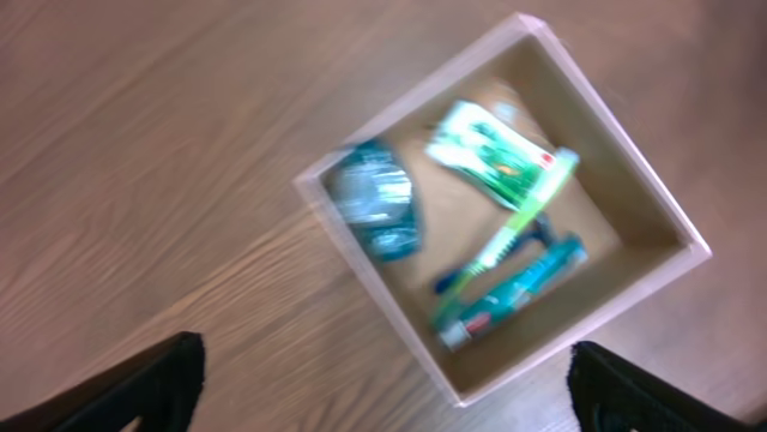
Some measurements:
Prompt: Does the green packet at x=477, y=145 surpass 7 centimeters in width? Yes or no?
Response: no

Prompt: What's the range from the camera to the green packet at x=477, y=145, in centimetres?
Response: roughly 32.4 centimeters

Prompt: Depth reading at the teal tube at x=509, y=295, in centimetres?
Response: roughly 32.8 centimeters

